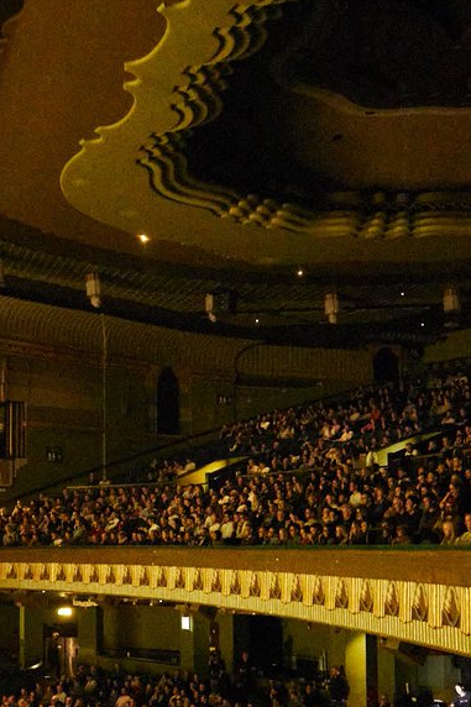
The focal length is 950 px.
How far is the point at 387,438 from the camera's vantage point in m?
13.8

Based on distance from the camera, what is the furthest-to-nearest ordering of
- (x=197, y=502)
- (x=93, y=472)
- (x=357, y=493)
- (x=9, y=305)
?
(x=93, y=472)
(x=9, y=305)
(x=197, y=502)
(x=357, y=493)

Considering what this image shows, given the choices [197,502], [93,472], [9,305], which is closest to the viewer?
[197,502]

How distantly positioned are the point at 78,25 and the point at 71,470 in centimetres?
1284

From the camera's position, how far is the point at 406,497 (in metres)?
8.84

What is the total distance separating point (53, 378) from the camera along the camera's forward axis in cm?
1901

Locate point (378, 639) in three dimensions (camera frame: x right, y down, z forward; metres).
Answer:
(2.16, 4.30, 13.92)

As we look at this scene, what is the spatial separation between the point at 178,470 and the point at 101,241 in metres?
5.57

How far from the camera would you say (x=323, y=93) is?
392 inches

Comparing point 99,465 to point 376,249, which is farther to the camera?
point 99,465

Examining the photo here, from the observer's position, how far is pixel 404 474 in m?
10.3

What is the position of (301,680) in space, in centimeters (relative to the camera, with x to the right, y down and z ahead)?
(108, 534, 1501)

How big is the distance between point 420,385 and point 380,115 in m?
7.37

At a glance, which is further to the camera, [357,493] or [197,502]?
[197,502]

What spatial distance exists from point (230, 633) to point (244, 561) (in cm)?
745

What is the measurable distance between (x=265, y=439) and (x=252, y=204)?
6.17 m

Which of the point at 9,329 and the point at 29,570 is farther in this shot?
the point at 9,329

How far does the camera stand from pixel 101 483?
16681 mm

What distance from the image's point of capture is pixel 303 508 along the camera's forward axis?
35.8 feet

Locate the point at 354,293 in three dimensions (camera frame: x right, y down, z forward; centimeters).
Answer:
(201, -98, 1651)

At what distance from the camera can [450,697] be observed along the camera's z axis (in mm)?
14254

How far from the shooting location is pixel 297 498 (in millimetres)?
11275

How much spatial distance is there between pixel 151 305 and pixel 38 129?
783 centimetres
